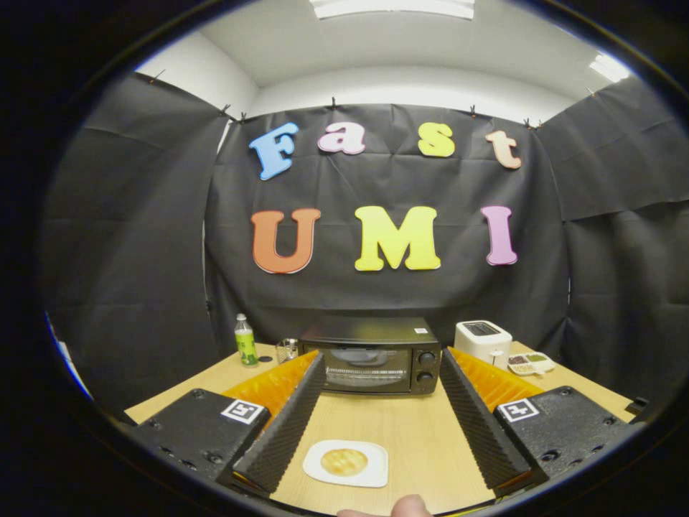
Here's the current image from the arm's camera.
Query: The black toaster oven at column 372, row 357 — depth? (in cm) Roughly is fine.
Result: around 45 cm
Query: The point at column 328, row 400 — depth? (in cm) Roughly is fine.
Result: around 49 cm
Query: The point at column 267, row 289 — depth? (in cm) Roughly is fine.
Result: around 92 cm
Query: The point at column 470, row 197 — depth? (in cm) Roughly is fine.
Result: around 89 cm
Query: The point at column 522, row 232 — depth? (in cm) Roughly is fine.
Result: around 82 cm
